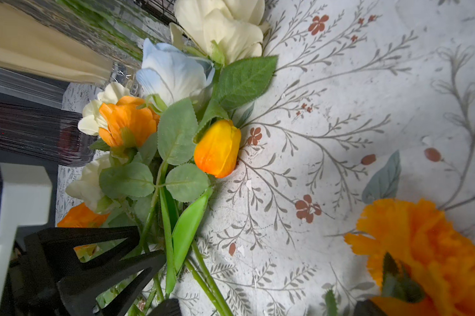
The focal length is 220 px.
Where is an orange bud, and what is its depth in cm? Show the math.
Position in the image: (216, 151)
Endpoints: (208, 173), (231, 121)
Size in pixels = √((231 − 208)² + (173 − 121)²) = 57 px
True size ≈ 4.4 cm
Depth = focal length × true size / size in pixels = 220 × 4.4 / 57 = 17.0 cm
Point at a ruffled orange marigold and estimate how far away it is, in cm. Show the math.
Position in the image: (131, 123)
Endpoints: (129, 96), (129, 147)
Size in pixels = 147 − 96 = 51 px
True size ≈ 5.7 cm
Depth = focal length × true size / size in pixels = 220 × 5.7 / 51 = 24.6 cm
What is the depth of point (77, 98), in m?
0.551
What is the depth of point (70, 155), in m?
0.416
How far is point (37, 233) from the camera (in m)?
0.183
